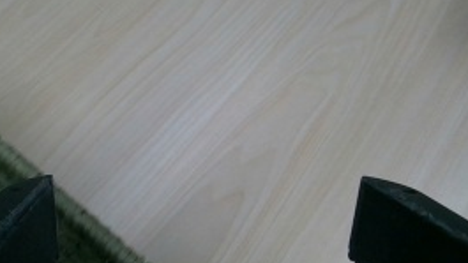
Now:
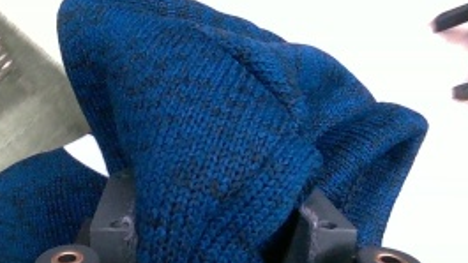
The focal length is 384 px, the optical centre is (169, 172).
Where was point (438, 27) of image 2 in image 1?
out of view
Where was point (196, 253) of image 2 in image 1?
moved
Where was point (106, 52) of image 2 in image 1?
out of view
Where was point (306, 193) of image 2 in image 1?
moved
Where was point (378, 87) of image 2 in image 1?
[416, 70]
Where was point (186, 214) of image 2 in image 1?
moved
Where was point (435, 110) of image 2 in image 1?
out of view
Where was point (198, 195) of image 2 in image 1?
moved
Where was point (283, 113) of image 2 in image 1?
moved
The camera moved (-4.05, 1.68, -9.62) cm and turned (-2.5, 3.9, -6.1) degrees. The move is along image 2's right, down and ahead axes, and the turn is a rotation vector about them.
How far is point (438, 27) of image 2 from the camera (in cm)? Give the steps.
Same point in image 1: out of view, so can't triangulate
Depth by eye ≈ 44.8 cm
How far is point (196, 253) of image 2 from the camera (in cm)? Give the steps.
Same point in image 1: it moved, so can't triangulate
Depth by eye ≈ 7.5 cm
